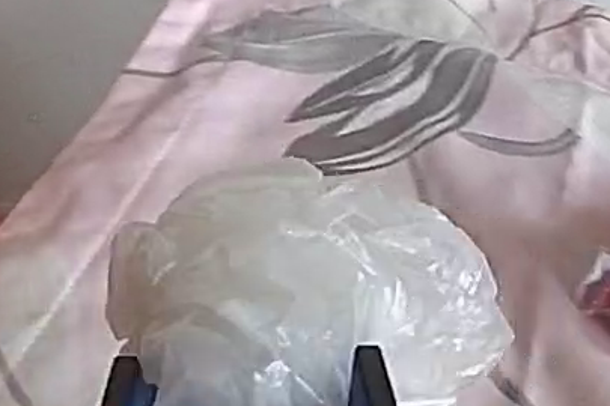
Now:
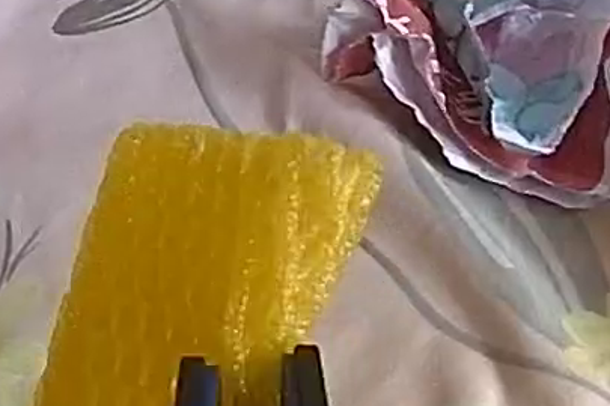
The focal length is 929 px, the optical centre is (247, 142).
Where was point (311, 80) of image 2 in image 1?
[562, 303]
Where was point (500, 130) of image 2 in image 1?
out of view
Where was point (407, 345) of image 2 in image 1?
out of view
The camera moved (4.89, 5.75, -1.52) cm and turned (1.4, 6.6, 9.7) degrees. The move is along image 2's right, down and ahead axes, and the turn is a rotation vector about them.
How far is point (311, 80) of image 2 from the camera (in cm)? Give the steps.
Same point in image 1: (562, 303)
Lens distortion: too large to triangulate
Depth by eye ≈ 27.8 cm
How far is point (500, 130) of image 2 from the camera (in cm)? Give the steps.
Same point in image 1: out of view, so can't triangulate
Depth by eye ≈ 23.6 cm
